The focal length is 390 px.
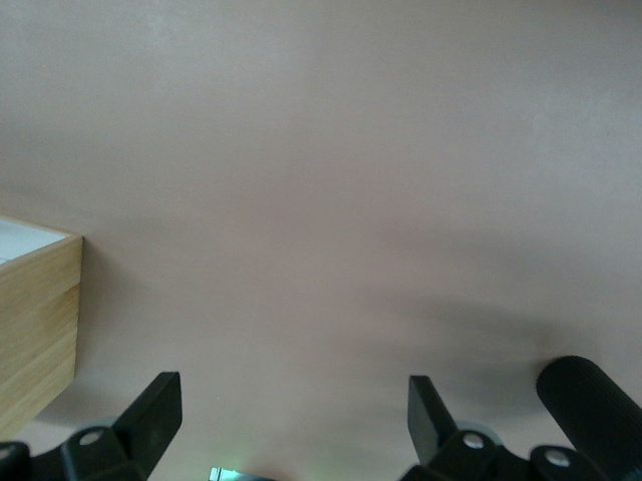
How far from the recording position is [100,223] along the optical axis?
0.55 metres

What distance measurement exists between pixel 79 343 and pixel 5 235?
0.660 ft

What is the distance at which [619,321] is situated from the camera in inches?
21.54

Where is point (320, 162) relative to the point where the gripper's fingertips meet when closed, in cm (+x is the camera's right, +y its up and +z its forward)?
(0.7, 16.2, 34.0)

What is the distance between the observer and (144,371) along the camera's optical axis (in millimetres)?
615

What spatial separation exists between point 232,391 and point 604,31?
69.4cm

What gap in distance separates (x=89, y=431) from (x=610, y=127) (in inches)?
23.13

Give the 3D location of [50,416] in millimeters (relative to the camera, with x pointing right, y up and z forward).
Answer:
(-463, -296, 652)

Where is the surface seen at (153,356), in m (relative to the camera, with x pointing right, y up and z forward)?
(-0.266, -0.180, 0.607)

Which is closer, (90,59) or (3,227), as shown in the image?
(90,59)

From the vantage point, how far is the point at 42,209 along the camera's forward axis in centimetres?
54.6

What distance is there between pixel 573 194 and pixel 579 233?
55mm

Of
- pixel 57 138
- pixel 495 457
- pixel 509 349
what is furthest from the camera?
pixel 509 349

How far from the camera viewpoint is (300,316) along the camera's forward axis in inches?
22.48

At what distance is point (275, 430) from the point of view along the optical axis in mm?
635

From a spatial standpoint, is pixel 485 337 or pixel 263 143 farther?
pixel 485 337

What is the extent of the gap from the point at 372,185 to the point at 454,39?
0.20m

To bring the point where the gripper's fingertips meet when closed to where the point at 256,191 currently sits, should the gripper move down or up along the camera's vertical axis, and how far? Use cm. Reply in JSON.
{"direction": "up", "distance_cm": 12.7}

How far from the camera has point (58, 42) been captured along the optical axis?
1.572ft

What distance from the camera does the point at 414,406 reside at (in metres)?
0.14

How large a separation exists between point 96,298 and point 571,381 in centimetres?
69.4

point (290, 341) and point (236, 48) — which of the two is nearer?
point (236, 48)

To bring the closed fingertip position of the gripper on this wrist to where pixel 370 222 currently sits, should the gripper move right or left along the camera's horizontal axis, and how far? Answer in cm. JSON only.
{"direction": "right", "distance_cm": 7.4}

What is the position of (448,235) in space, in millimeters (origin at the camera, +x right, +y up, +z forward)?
(169, 8, 523)

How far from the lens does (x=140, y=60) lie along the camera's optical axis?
479mm

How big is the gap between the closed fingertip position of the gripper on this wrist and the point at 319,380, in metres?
0.47

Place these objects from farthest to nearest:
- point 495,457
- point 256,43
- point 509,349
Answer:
1. point 509,349
2. point 256,43
3. point 495,457
